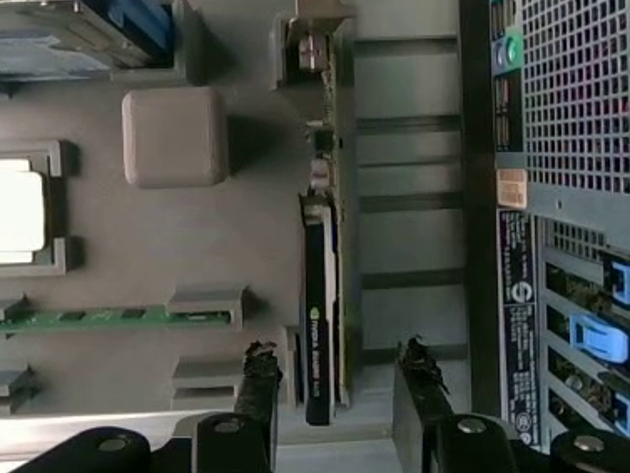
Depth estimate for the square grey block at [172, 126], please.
About 7.4 inches.
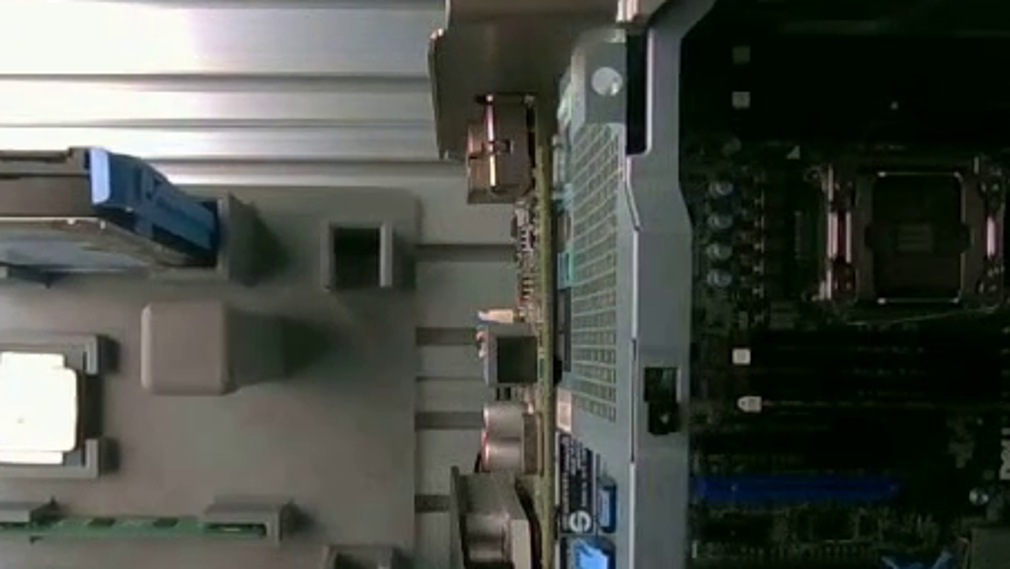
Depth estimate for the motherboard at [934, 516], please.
About 16.2 inches.
